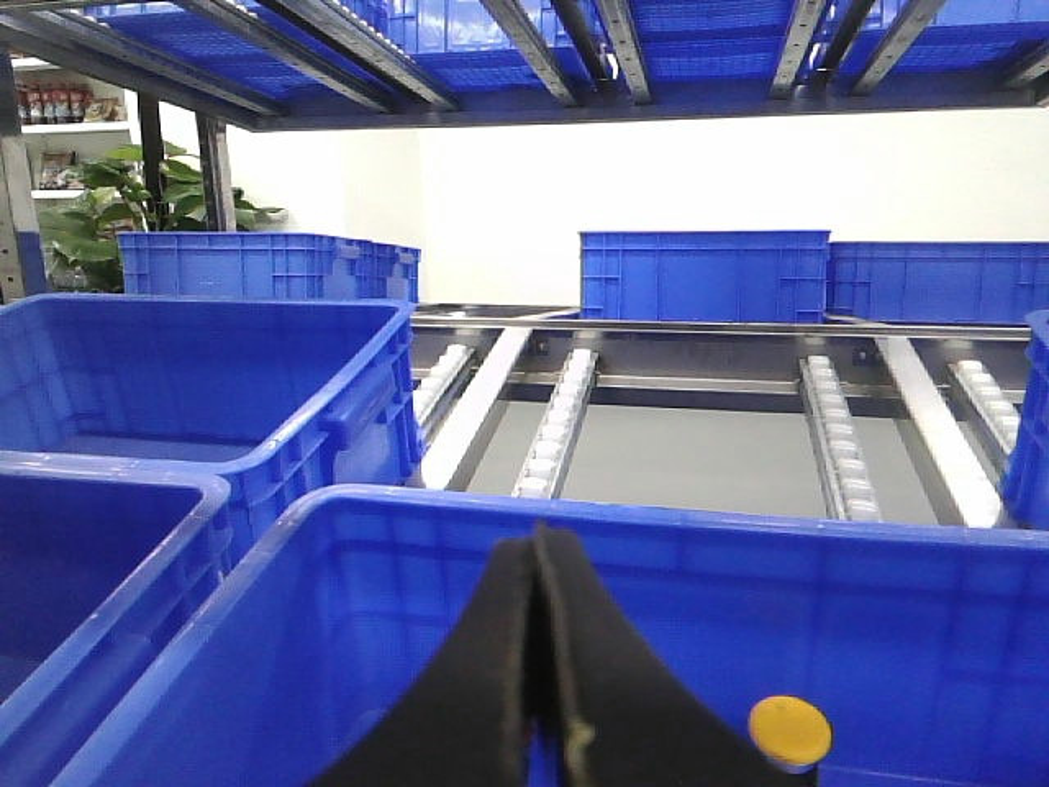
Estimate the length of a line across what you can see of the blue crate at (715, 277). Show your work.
Actual span ≈ 42.2 cm
Edges: (582, 277), (825, 277)
Span in pixels = 825 − 582 = 243 px
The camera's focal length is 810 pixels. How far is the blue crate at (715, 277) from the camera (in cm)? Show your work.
Depth = focal length × actual span ÷ span in pixels = 810 × 42.2 ÷ 243 = 140.7 cm
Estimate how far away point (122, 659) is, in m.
0.377
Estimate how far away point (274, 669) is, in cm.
41.8
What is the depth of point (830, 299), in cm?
174.1
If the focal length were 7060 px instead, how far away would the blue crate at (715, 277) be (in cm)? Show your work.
Depth = focal length × actual span ÷ span in pixels = 7060 × 42.2 ÷ 243 = 1226.1 cm
